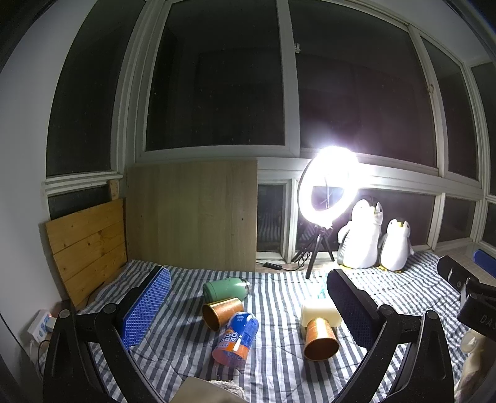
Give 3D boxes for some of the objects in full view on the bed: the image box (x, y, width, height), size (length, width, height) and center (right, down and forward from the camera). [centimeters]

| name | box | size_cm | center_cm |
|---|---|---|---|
| copper cup | [303, 318, 36, 43] | [7.7, 6.4, 6.7] | [15.7, 28.9, 30.3] |

